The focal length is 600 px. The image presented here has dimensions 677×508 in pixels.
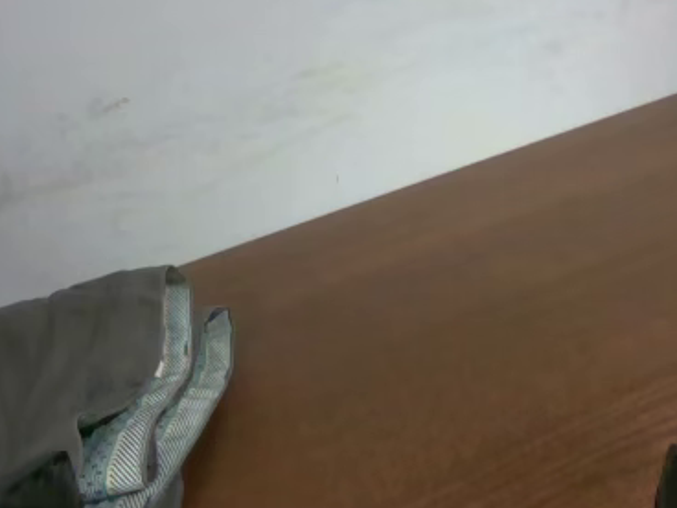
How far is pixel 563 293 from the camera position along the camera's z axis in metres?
0.412

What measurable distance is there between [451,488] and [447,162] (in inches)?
16.73

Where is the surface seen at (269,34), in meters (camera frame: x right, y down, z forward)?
(-0.063, -0.204, 0.563)

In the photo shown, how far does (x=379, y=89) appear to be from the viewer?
1.991 feet

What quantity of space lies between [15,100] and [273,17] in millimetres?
237

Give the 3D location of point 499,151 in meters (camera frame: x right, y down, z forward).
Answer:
(0.182, -0.115, 0.665)

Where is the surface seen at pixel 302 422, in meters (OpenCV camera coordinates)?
(-0.022, 0.105, 0.372)

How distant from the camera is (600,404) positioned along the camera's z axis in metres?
0.317

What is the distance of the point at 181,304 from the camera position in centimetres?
42.1

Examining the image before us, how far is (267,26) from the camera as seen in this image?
560mm

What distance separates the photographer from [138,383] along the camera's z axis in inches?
14.96

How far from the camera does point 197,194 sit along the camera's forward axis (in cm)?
60.6

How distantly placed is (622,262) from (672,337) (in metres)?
0.092

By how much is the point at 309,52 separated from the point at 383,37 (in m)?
0.075

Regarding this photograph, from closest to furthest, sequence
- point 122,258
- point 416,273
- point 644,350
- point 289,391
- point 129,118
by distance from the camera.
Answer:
point 644,350, point 289,391, point 416,273, point 129,118, point 122,258

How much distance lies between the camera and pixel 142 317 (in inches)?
15.84

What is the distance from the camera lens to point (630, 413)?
30.5 cm

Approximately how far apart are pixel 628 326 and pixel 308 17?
394 mm

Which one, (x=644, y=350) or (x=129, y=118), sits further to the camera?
(x=129, y=118)

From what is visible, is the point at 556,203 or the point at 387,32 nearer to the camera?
the point at 556,203

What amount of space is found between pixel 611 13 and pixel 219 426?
0.579 m

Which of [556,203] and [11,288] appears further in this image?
[11,288]

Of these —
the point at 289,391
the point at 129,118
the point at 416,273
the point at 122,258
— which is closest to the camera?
the point at 289,391
